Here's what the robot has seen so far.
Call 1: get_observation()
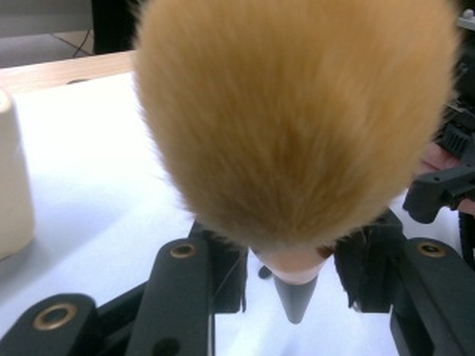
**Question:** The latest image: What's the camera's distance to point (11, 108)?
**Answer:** 0.169 metres.

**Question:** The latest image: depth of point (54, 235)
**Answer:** 0.243 metres.

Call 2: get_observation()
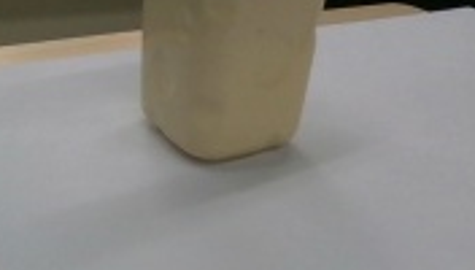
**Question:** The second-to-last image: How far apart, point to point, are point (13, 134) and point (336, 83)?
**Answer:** 0.185 metres.

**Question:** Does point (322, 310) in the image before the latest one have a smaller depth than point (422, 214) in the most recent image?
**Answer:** Yes.

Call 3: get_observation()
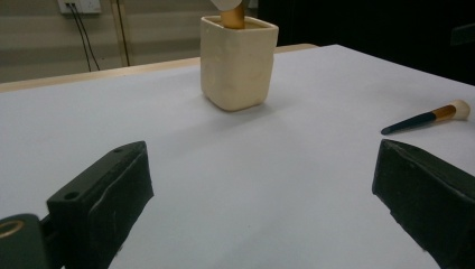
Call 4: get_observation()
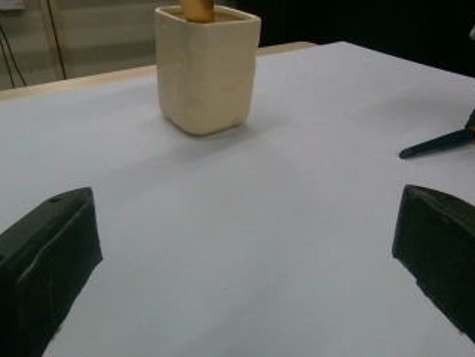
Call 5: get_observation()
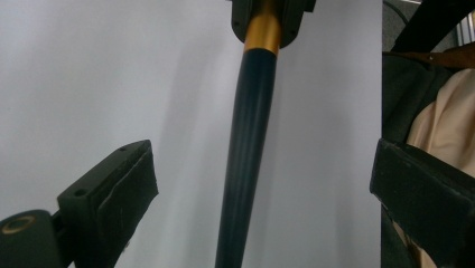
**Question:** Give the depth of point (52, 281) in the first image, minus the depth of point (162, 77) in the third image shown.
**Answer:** -0.197 metres.

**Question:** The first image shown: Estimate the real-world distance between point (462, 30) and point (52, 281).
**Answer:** 0.321 metres.

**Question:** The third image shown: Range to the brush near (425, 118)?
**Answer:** 0.344 metres.

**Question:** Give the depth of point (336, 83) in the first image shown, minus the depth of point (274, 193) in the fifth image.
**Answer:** -0.124 metres.

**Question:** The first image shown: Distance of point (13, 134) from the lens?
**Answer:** 0.175 metres.

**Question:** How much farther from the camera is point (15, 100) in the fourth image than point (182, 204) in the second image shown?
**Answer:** 0.057 metres.

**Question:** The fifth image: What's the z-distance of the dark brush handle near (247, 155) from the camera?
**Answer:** 0.100 metres.

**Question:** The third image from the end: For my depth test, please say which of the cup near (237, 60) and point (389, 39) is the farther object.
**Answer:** Point (389, 39).

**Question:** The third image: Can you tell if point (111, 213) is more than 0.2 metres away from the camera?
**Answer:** No.

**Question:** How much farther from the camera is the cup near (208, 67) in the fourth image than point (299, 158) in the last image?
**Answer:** 0.106 metres.

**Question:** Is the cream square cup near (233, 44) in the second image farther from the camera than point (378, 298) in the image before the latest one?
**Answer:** Yes.

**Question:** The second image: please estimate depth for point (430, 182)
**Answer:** 0.355 metres.

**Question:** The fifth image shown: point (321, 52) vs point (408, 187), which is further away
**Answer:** Point (321, 52).

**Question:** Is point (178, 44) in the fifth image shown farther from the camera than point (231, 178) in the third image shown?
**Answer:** No.

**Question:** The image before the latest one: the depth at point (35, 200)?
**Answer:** 0.232 metres.

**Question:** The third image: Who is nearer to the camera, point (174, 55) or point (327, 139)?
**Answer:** Point (327, 139).

